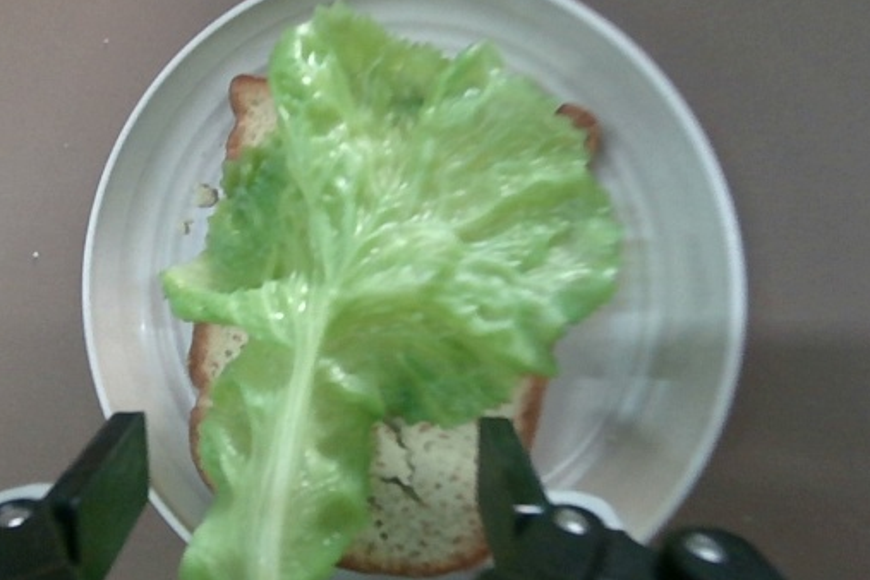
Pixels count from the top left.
Query: In the camera's picture, would you move the gripper up or down to point at the lettuce leaf near (409, 282)?
Result: up
Query: How much further along its pointing direction must the tool tip go to reach the level of the lettuce leaf near (409, 282), in inches?
Result: 0.5
Query: How far to the left or right of where the gripper is pointing is the lettuce leaf near (409, 282), in inches?
Result: 0.9 to the right
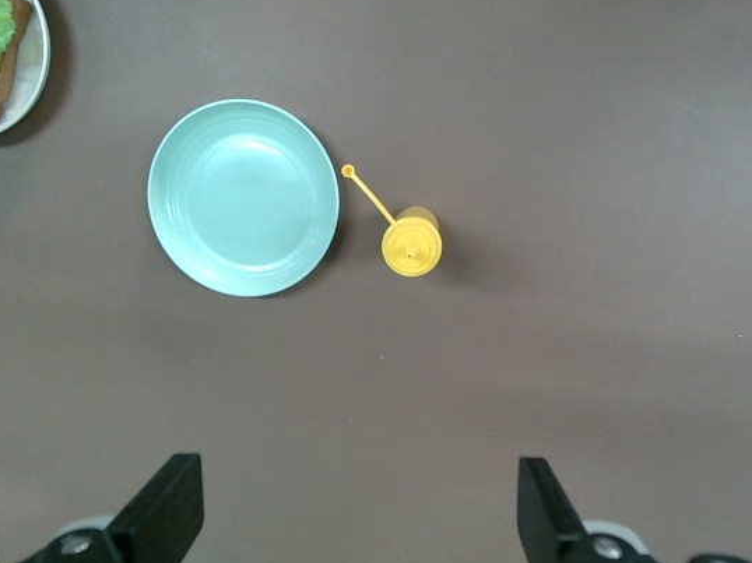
Query: In the camera's picture, would you move the gripper up or down to point at the mint-green plate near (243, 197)?
Result: up
Query: How much further along its pointing direction must the tool tip go to reach the level of the yellow squeeze bottle, in inches?
Result: 10.4
Query: How far to the left or right of where the gripper is pointing is the mint-green plate, in inches?
Result: 5.9 to the left
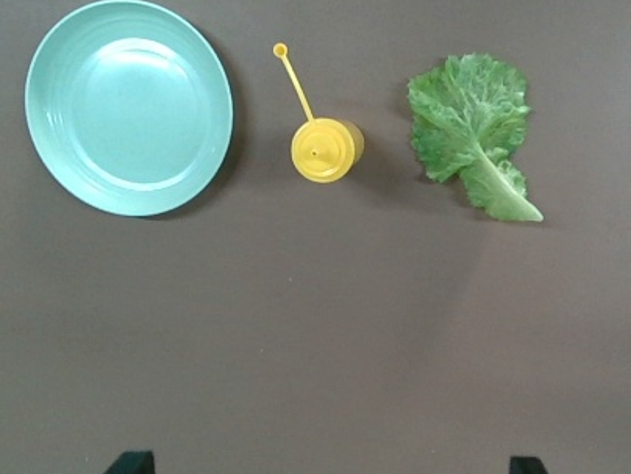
Query: In the camera's picture, would you move the gripper up or down to point at the yellow squeeze bottle?
Result: up
Query: How much further along its pointing direction must the tool tip go to reach the level of the yellow squeeze bottle, in inches?
Result: 11.3
Query: How far to the left or right of where the gripper is pointing is the yellow squeeze bottle, in inches?
Result: 1.0 to the left
